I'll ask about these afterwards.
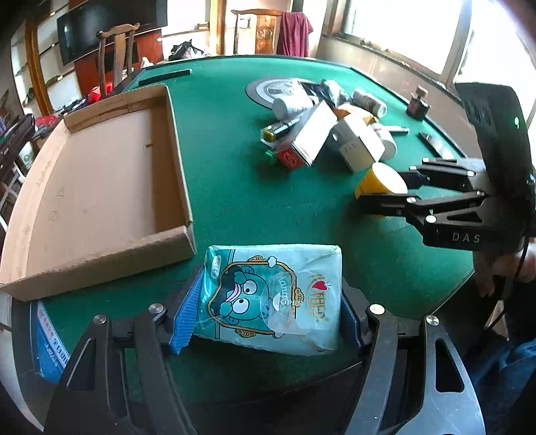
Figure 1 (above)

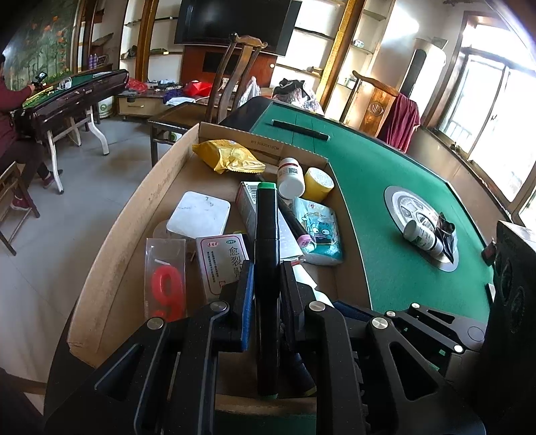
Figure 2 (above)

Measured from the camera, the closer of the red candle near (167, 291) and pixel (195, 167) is the red candle near (167, 291).
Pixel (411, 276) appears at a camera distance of 23.1 cm.
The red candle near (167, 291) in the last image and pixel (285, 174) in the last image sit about 18.0 cm from each other.
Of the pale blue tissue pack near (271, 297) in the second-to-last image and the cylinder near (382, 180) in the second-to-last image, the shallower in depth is the pale blue tissue pack.
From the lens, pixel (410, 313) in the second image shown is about 11.4 cm away.
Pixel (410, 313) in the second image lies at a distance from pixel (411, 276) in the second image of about 15.1 cm.
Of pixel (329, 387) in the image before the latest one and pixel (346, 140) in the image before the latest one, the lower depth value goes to pixel (329, 387) in the image before the latest one.
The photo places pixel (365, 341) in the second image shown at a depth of 6.5 cm.
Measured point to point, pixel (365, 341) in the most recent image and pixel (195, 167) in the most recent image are 25.4 cm apart.
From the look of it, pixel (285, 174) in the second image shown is 24.0 cm from the camera.
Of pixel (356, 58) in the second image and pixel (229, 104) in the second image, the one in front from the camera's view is pixel (229, 104) in the second image.
